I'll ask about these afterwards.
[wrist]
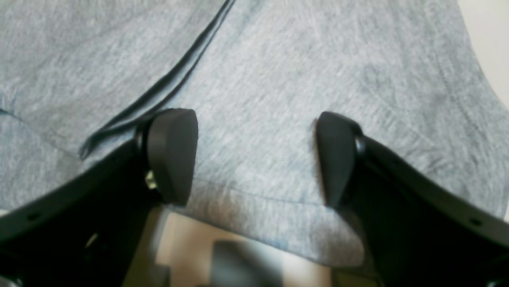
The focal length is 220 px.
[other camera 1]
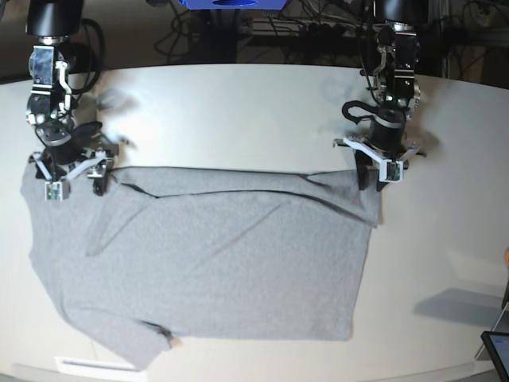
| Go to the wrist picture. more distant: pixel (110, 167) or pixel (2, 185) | pixel (2, 185) |
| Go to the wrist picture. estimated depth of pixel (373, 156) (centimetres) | 7.0 |
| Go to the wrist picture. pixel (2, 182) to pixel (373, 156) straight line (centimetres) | 14.2 |
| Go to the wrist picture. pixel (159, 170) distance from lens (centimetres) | 7.4 |
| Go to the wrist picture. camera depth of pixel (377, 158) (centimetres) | 6.9 |
